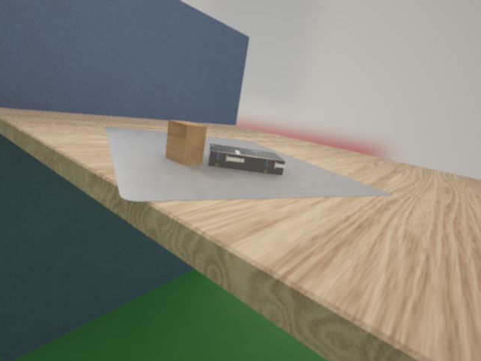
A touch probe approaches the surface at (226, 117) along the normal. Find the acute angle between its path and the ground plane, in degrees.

0 degrees

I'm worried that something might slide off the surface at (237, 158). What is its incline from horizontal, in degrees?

89 degrees

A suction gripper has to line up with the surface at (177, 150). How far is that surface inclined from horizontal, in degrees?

90 degrees

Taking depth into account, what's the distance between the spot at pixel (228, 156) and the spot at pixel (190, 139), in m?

0.053m

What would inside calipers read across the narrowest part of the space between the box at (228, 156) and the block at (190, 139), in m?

0.007m

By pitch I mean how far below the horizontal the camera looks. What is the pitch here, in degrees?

15 degrees

